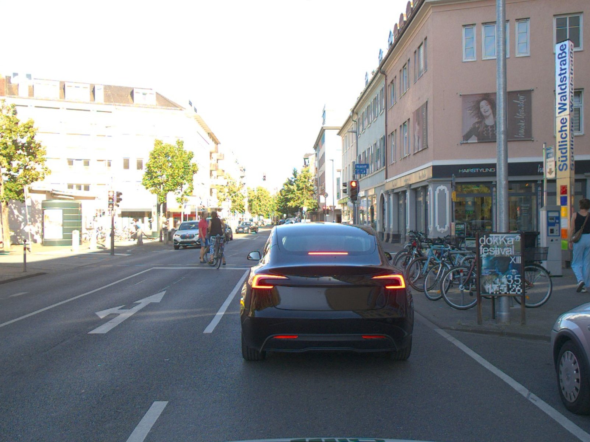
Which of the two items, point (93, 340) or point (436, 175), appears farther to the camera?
point (436, 175)

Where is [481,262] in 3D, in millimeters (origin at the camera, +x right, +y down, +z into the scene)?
(2678, 573, 8494)

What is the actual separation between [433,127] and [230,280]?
625 inches

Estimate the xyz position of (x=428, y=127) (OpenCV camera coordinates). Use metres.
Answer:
(6.38, -4.25, 28.23)

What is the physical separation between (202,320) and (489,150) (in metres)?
20.7

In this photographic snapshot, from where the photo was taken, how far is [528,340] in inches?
295

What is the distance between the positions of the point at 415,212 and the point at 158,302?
23.2 meters

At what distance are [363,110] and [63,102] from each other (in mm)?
46664

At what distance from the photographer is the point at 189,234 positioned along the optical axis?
3441cm

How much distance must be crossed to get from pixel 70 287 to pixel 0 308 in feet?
10.9

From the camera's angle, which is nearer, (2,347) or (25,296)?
(2,347)

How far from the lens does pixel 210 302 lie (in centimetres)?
1106

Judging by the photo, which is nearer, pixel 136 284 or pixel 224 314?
pixel 224 314

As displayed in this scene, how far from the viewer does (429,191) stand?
2770cm

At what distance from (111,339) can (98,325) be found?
125 centimetres

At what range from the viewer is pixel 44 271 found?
1983 cm

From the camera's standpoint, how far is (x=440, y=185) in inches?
1068

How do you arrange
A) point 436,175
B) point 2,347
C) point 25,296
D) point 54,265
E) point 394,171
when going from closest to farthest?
point 2,347 < point 25,296 < point 54,265 < point 436,175 < point 394,171

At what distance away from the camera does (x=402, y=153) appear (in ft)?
115

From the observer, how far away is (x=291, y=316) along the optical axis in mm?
5797

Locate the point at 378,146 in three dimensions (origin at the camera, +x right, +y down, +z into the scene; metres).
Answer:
(5.98, -5.08, 42.44)

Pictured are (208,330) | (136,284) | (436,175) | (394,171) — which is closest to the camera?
(208,330)

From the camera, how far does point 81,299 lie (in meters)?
11.9
